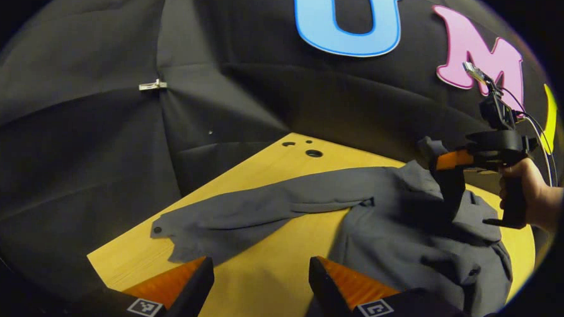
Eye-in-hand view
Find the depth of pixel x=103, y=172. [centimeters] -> 45.8
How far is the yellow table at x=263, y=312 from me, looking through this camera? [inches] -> 6.5
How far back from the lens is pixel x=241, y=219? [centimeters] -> 31.1
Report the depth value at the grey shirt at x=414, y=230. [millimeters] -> 280
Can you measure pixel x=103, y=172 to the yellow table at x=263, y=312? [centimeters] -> 64.4
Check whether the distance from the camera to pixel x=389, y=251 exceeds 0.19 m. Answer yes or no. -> yes
